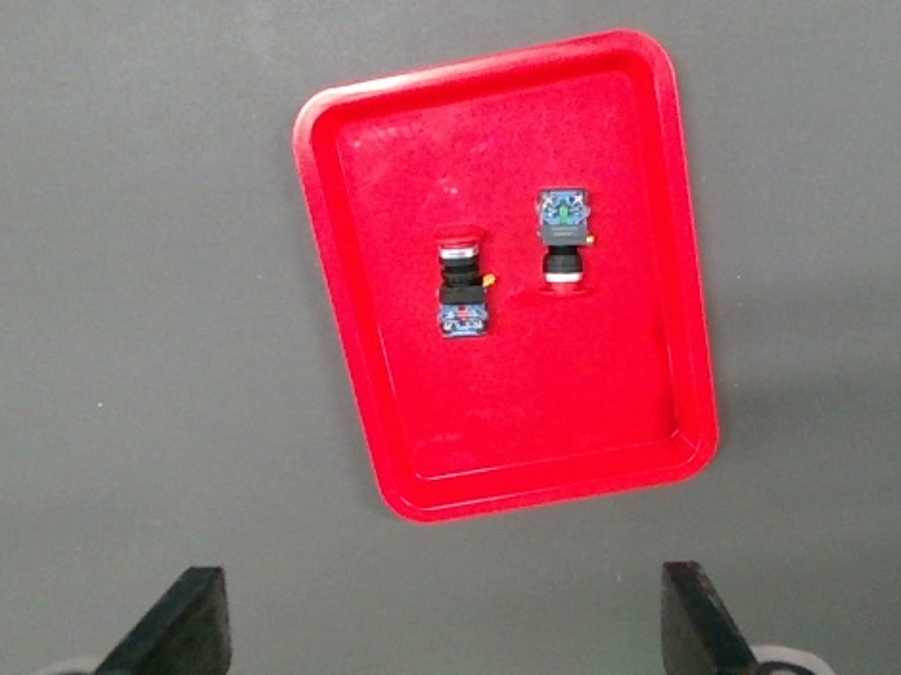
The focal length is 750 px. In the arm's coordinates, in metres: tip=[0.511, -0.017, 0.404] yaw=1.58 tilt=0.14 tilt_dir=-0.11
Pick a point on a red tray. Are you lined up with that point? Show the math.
Red tray: pixel (585, 392)
Spot straight below the gripper: (490, 290)
Gap right in the picture: about 0.074 m
Gap up in the picture: about -0.083 m
Picture right, in the arm's axes = (cos(yaw), sin(yaw)) = (cos(1.58), sin(1.58)) = (-0.009, 1.000)
Picture up, in the arm's axes = (-sin(yaw), cos(yaw)) = (-1.000, -0.009)
Move = gap right * picture right + gap up * picture up = 0.074 * (-0.009, 1.000) + (-0.083) * (-1.000, -0.009) = (0.082, 0.075) m
Goal = tip + move = (0.511, -0.017) + (0.082, 0.075) = (0.593, 0.058) m
Distance to move = sqrt(0.082^2 + 0.075^2) = 0.111 m
Lined up (within 0.02 m)? 0.111 >= 0.02, so no
